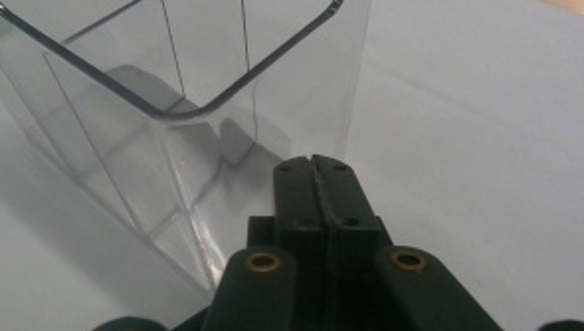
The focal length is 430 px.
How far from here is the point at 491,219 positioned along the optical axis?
15.5 cm

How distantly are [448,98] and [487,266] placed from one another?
80mm

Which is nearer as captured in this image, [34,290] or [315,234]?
[315,234]

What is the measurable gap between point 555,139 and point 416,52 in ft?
0.238

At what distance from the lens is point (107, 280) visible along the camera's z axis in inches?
5.51

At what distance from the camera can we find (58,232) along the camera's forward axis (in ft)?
0.493

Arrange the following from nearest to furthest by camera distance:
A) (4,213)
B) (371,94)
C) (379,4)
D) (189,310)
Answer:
(189,310)
(4,213)
(371,94)
(379,4)

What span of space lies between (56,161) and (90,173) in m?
0.045

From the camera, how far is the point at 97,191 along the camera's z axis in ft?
0.490

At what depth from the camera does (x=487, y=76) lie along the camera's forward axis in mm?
202

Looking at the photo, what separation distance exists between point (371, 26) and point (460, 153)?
0.290 ft

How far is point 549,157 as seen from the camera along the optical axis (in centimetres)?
17.3

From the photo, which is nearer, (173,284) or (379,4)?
(173,284)

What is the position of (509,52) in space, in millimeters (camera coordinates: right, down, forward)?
(105, -54, 213)

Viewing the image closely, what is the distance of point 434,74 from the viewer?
203mm

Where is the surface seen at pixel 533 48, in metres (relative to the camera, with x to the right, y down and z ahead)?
(0.117, -0.057, 0.215)

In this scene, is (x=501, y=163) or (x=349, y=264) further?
(x=501, y=163)

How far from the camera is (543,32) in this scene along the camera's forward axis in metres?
0.223

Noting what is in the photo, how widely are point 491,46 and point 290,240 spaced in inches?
7.22

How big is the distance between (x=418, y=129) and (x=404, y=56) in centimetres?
4.8

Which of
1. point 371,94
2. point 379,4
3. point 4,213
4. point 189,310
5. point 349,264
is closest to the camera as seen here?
point 349,264

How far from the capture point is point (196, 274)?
134 millimetres

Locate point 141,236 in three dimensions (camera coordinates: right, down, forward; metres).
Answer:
(-0.052, 0.025, 0.147)
